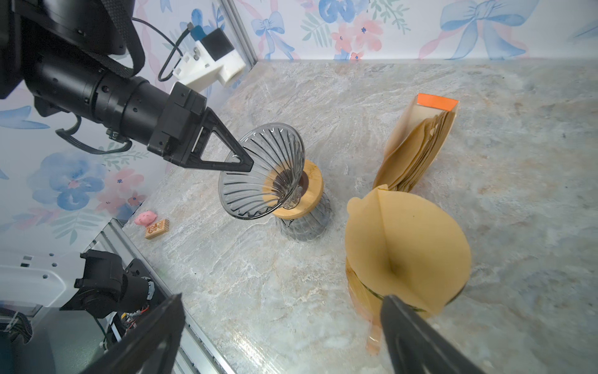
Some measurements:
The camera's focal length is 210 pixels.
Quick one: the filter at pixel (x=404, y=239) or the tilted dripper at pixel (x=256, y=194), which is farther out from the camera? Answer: the tilted dripper
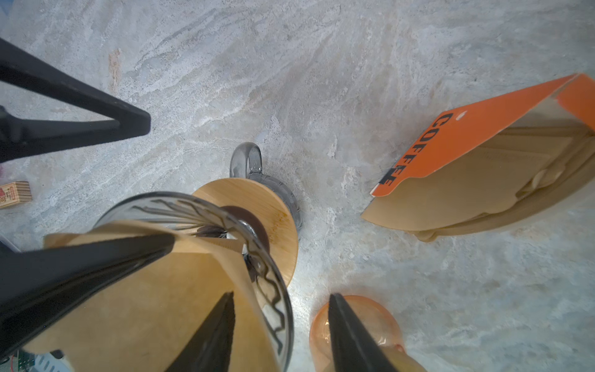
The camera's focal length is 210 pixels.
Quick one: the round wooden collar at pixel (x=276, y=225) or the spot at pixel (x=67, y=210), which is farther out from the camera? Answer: the spot at pixel (x=67, y=210)
